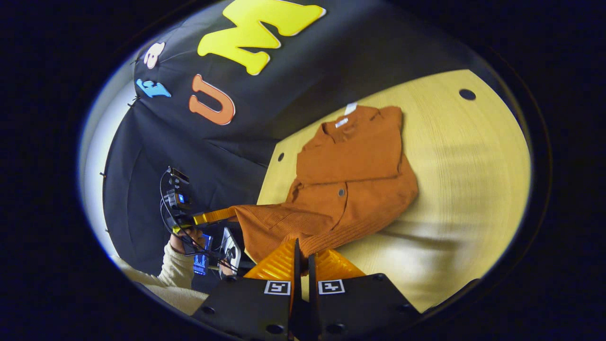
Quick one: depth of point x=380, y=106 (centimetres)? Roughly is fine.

41 cm.

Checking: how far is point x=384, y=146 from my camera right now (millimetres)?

Roughly 334 mm from the viewpoint.

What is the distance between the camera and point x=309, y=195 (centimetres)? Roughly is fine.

Point x=309, y=195 sits about 50 cm away.

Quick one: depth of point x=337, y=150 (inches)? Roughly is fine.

I'd say 18 in.

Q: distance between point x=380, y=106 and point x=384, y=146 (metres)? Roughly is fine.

About 0.20 m.

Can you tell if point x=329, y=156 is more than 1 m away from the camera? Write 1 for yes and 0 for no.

0

